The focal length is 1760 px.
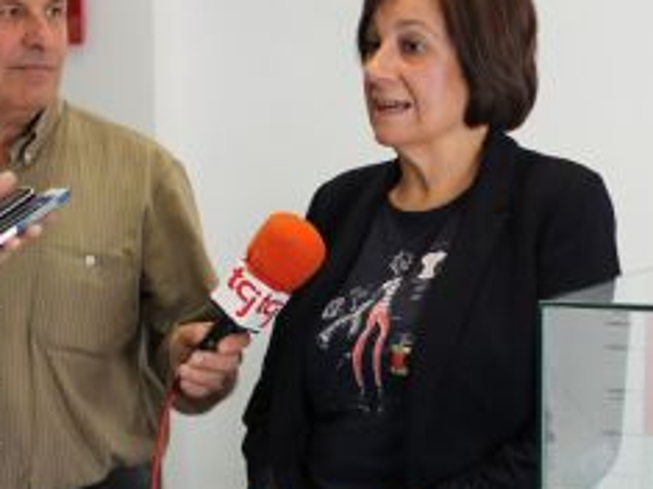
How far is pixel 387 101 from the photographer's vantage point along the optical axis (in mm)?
2157

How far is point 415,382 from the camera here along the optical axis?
6.76ft

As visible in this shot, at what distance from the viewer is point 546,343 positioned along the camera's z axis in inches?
64.7

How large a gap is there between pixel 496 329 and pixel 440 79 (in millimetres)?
332

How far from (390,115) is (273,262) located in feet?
0.82

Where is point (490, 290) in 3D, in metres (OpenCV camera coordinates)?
(0.19, 0.05, 2.06)

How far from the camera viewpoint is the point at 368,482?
6.97 feet

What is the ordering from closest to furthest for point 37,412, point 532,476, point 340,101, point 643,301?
point 643,301
point 532,476
point 37,412
point 340,101

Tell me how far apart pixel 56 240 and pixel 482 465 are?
803mm

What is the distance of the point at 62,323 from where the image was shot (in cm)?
255

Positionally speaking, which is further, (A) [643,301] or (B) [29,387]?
(B) [29,387]

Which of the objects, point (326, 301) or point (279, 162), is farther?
point (279, 162)

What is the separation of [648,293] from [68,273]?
1115mm

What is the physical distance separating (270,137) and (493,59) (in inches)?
72.9

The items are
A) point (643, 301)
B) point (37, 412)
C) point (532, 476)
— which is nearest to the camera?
point (643, 301)

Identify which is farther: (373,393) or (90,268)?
(90,268)

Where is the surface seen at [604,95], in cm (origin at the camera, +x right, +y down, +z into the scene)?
(58, -31, 366)

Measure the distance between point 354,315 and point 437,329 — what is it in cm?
14

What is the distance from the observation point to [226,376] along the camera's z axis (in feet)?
7.18

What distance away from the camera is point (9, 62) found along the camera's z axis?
2.54 m

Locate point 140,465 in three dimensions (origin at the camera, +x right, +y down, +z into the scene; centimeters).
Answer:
(-28, 33, 264)

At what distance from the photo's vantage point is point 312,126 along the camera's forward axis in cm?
395

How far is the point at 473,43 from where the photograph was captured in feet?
7.11
